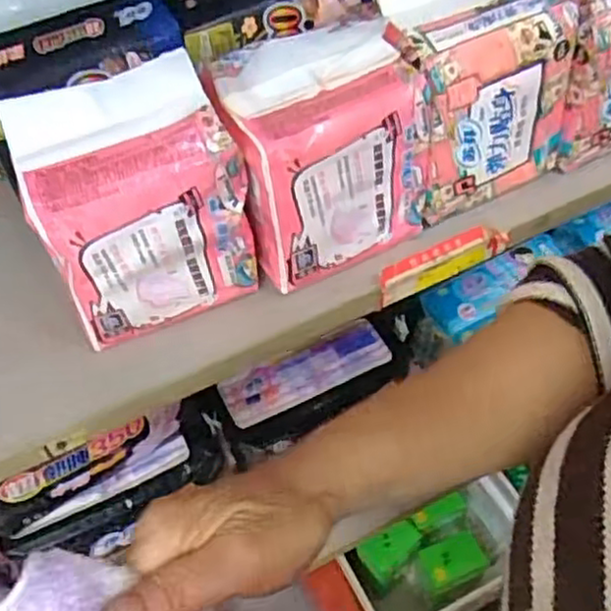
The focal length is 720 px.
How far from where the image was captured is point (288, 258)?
0.38 metres

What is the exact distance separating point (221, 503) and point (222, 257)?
0.14 metres

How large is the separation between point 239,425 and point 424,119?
0.30 m

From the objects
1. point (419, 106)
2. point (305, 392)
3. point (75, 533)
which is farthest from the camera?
point (305, 392)

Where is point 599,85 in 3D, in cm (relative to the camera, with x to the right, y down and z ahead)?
(16.1, -12.0, 39.7)

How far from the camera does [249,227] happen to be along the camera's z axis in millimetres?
366

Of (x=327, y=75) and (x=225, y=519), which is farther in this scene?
(x=327, y=75)

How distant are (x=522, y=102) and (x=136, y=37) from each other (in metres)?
0.21

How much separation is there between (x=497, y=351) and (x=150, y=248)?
0.557 feet

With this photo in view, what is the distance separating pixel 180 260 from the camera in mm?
356

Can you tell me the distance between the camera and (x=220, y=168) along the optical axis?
32.9 centimetres

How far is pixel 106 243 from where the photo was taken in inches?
12.71

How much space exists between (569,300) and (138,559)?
0.23 meters

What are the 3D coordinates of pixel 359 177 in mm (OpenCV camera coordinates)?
(27, -64, 360)

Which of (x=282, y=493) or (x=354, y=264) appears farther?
(x=354, y=264)

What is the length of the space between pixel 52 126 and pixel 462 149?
0.21m

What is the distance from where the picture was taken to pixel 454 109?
36.7cm

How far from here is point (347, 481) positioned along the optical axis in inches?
11.94

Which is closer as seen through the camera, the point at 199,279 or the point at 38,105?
the point at 38,105

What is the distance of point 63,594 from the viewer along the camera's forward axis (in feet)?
0.82

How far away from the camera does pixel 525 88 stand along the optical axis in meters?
0.38

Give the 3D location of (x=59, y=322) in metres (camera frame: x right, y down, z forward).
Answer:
(-0.134, 0.009, 0.393)

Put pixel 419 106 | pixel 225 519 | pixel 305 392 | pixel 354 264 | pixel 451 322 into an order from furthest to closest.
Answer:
pixel 451 322 > pixel 305 392 > pixel 354 264 > pixel 419 106 > pixel 225 519
